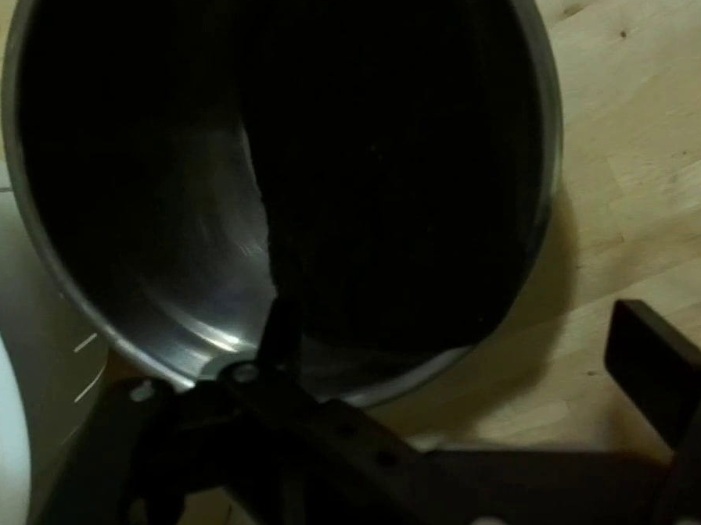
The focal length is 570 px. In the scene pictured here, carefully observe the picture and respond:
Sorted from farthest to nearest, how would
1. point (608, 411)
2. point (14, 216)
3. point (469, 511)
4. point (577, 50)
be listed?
point (608, 411), point (577, 50), point (14, 216), point (469, 511)

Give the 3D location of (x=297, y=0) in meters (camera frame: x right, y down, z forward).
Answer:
(-0.022, -0.107, 0.233)

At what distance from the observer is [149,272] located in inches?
11.02

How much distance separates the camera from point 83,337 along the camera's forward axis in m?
0.28

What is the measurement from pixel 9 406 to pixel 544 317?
0.27m

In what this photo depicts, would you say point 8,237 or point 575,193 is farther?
point 575,193

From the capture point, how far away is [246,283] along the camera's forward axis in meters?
0.32

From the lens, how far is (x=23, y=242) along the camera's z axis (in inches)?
10.04

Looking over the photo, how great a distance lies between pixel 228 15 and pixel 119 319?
14.6 cm

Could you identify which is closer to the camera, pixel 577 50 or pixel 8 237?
pixel 8 237

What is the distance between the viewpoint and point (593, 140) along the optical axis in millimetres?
297

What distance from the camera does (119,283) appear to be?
10.38 inches

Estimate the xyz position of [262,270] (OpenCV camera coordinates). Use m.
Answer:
(-0.050, 0.005, 0.322)

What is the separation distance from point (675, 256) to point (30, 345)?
31.1cm

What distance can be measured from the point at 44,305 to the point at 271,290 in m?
0.11

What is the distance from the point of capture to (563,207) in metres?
0.31

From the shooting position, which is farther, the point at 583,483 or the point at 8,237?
the point at 8,237

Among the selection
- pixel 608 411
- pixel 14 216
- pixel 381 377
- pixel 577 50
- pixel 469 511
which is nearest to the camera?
pixel 469 511

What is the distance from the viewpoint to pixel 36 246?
241 millimetres

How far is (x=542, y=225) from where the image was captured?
0.20 m

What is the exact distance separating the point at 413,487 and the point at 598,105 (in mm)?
268

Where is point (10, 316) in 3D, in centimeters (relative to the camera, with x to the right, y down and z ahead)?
(-13.1, 2.1, 22.0)
